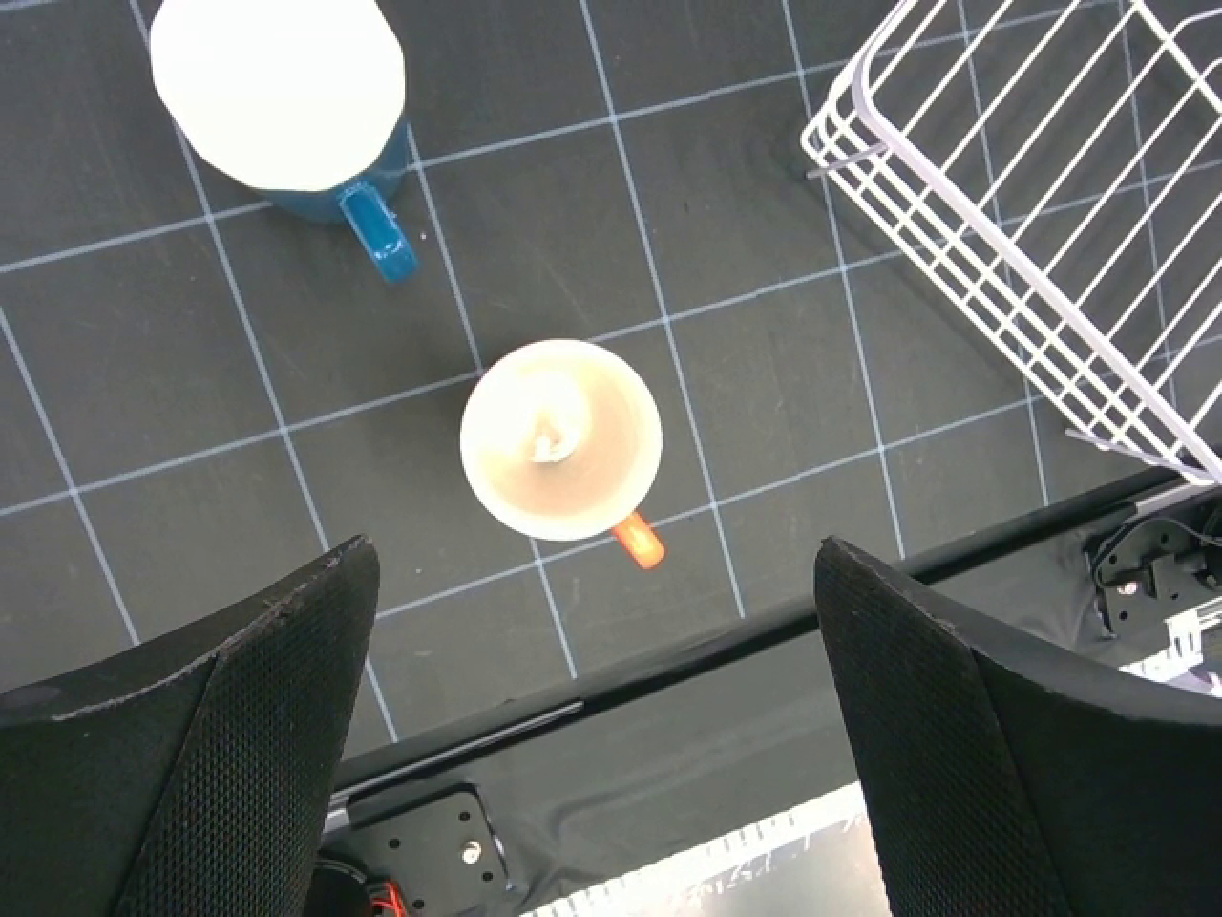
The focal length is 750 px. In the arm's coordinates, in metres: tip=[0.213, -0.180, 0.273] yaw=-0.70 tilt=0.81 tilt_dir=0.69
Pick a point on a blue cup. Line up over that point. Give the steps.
Blue cup: at (358, 199)
Where the gripper would land: (518, 464)
Offset right in the picture ≈ -0.063 m
Offset up in the picture ≈ 0.104 m
Picture right, in the arm's axes = (cos(yaw), sin(yaw)) = (cos(-0.70), sin(-0.70)) = (0.765, -0.644)
Picture up, in the arm's axes = (-sin(yaw), cos(yaw)) = (0.644, 0.765)
Move = offset right × picture right + offset up × picture up = -0.063 × (0.765, -0.644) + 0.104 × (0.644, 0.765) = (0.019, 0.120) m
New position = tip + move = (0.213, -0.180) + (0.019, 0.120) = (0.232, -0.060) m
Distance to move = √(0.019² + 0.120²) = 0.121 m
Lined up to begin with (within 0.02 m)? 0.121 ≥ 0.02, so no
